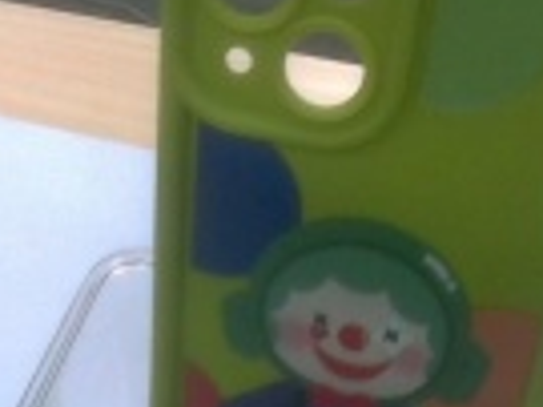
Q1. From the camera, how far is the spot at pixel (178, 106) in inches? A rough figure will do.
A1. ~6 inches

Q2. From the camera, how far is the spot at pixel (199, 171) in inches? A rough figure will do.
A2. ~6 inches

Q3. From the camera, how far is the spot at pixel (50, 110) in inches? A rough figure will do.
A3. ~14 inches

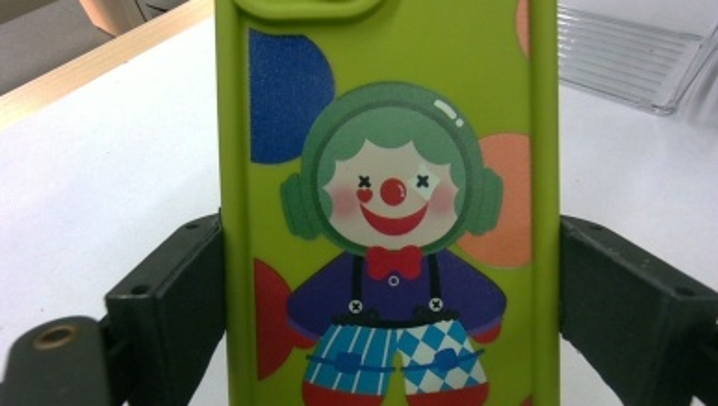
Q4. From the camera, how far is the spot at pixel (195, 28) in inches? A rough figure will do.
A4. ~14 inches

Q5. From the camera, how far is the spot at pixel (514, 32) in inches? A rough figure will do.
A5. ~3 inches

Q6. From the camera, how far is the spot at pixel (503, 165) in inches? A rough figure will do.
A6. ~3 inches

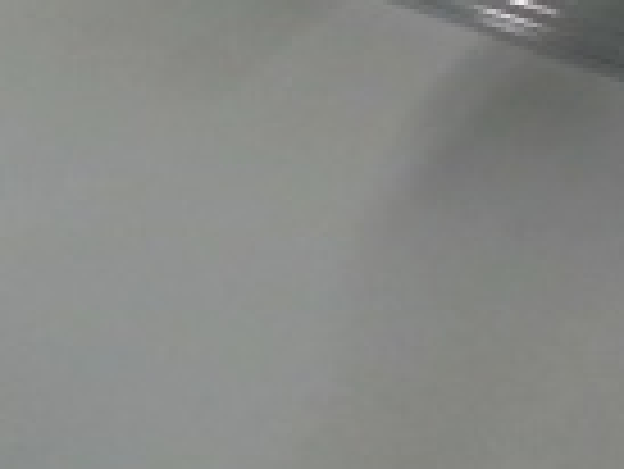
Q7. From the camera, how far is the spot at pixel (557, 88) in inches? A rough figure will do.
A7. ~13 inches

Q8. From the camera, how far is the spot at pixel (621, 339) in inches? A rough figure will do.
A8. ~10 inches

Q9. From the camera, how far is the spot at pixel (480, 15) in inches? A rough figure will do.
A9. ~13 inches

